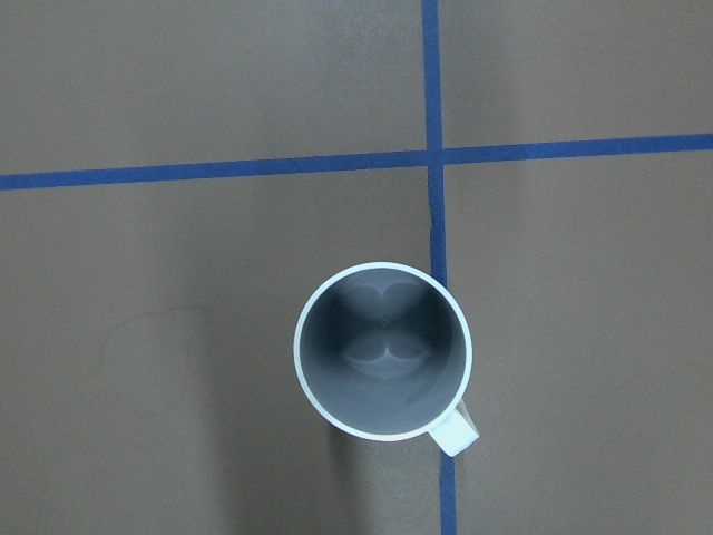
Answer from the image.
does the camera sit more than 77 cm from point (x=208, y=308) No
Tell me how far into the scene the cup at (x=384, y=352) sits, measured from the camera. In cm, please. Approx. 33.6 cm
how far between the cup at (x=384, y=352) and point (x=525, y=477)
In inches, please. Approx. 4.9 in
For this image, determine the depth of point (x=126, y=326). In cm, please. Approx. 35.0 cm
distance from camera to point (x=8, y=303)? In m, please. Approx. 0.354 m
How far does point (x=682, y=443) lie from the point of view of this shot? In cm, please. Approx. 33.0 cm
